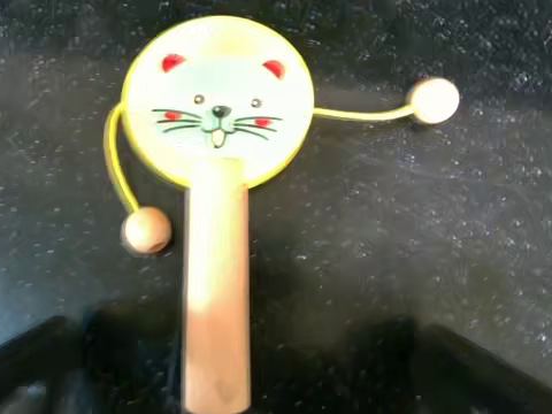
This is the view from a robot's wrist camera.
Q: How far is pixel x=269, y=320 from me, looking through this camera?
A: 98 mm.
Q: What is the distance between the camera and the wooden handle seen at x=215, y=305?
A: 82 mm.
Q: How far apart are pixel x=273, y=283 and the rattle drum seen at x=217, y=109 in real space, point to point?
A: 47 mm.
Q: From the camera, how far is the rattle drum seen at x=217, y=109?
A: 90 mm.
